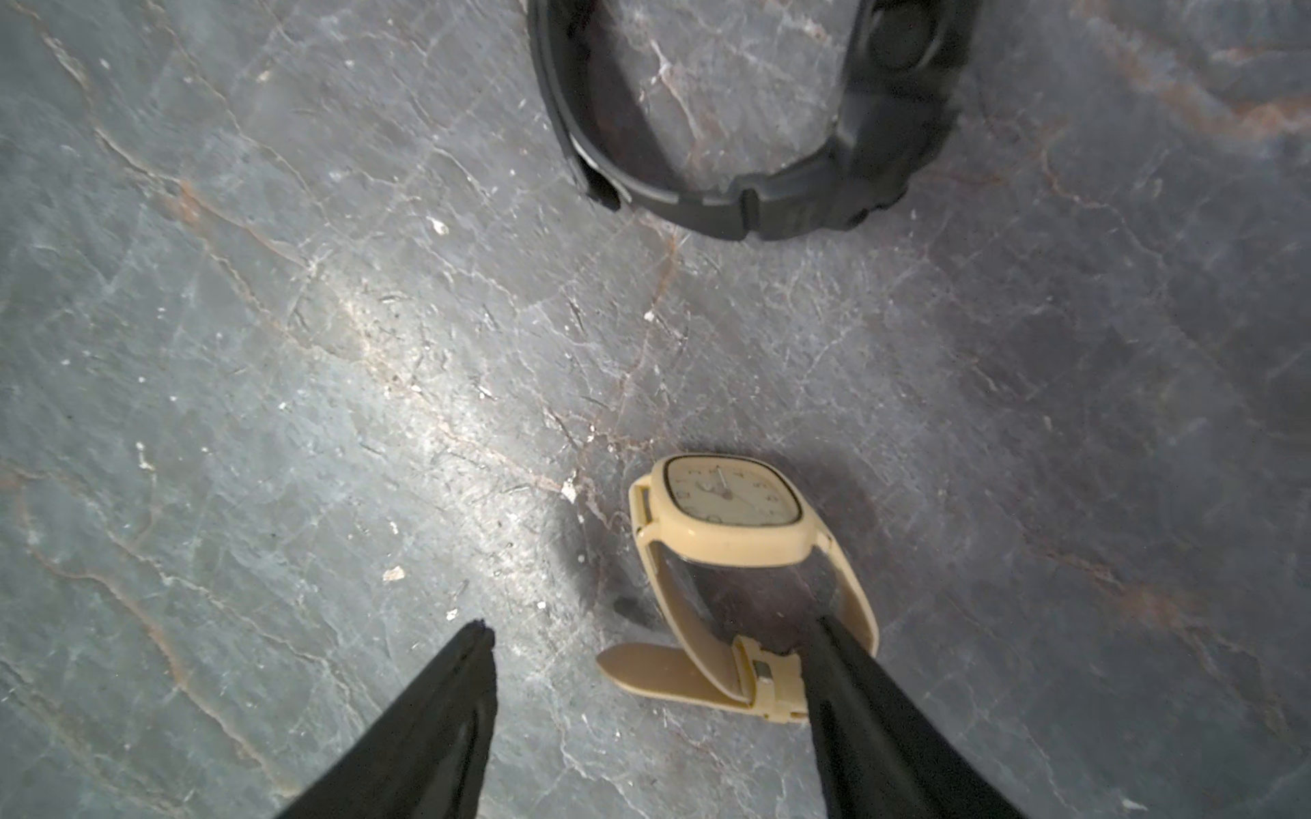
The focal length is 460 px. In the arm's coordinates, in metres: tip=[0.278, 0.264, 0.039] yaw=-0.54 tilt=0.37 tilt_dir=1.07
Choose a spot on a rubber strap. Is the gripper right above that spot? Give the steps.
Rubber strap: pixel (687, 619)
Where the gripper would land: (650, 585)
Error right in the image ~ 0.008 m
Error up in the image ~ 0.002 m
Image right, in the arm's axes = (cos(yaw), sin(yaw)) = (cos(-0.54), sin(-0.54)) = (0.858, -0.514)
Image up, in the arm's axes = (-sin(yaw), cos(yaw)) = (0.514, 0.858)
Move = error right * image right + error up * image up = 0.008 * (0.858, -0.514) + 0.002 * (0.514, 0.858) = (0.008, -0.002) m
New position = tip + move = (0.278, 0.264) + (0.008, -0.002) = (0.286, 0.262) m
Length of the move = sqrt(0.008**2 + (-0.002)**2) = 0.008 m
Lined up (within 0.02 m)? 0.008 < 0.02, so yes
